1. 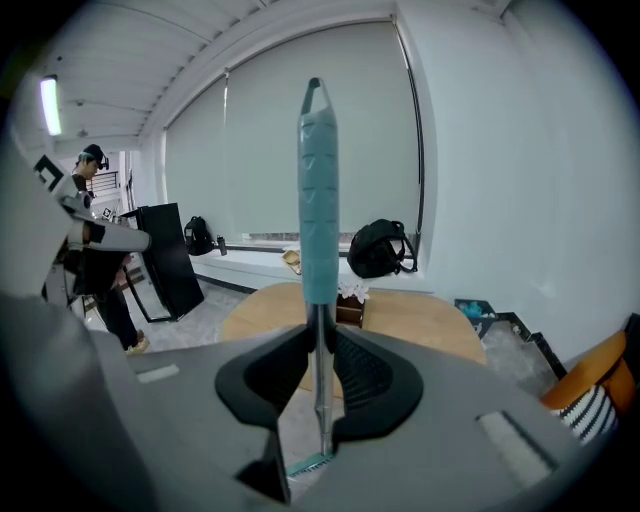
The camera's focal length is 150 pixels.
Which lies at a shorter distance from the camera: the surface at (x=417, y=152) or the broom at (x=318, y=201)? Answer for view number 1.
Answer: The broom at (x=318, y=201).
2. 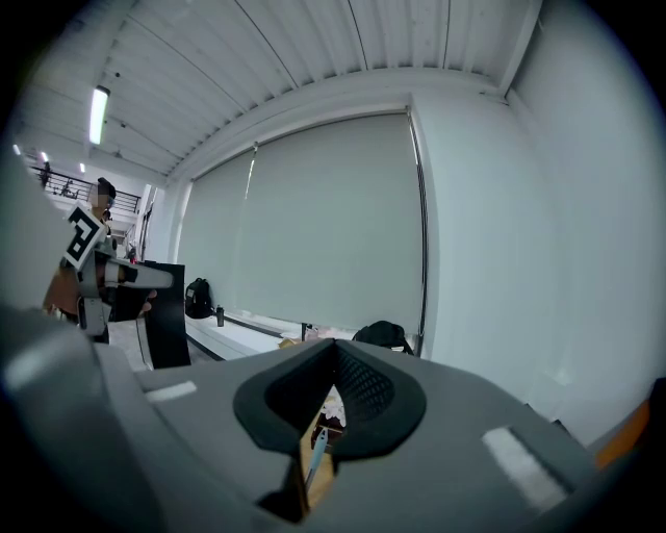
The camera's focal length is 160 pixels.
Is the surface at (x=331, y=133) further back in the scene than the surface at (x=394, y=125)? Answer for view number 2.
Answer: Yes.
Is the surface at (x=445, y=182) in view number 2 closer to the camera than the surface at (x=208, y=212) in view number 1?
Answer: Yes.
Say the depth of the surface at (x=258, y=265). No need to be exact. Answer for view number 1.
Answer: Around 1295 mm.
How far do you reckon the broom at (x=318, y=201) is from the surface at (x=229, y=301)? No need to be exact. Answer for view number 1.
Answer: Around 1740 mm.
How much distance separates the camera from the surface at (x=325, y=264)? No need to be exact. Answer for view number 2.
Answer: Around 1214 mm.
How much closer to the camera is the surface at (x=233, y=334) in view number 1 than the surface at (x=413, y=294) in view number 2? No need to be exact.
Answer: 529 mm.
